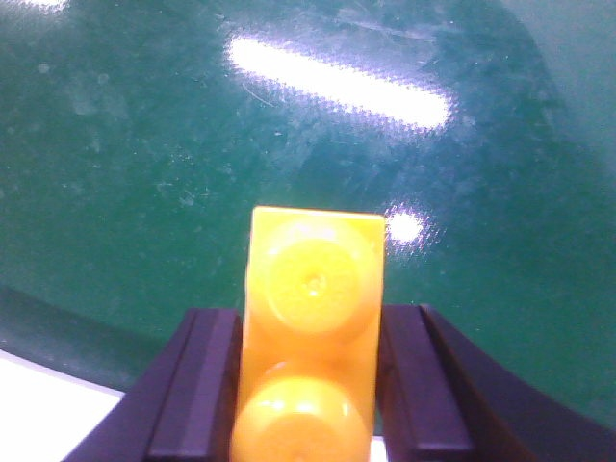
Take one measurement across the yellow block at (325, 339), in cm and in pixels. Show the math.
Real size ~ 2.9 cm
Opposite edges: (244, 333), (376, 343)
Apparent size = sqrt((376 - 244)**2 + (343 - 333)**2) = 132 px
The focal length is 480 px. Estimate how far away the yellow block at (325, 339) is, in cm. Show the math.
Distance from the camera = focal length * real size / apparent size = 480 * 2.9 / 132 = 10.5 cm
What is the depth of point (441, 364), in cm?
9.1
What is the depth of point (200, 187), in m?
0.301
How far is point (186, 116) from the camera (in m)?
0.319
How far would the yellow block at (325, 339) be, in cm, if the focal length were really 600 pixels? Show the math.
Distance from the camera = focal length * real size / apparent size = 600 * 2.9 / 132 = 13.2 cm
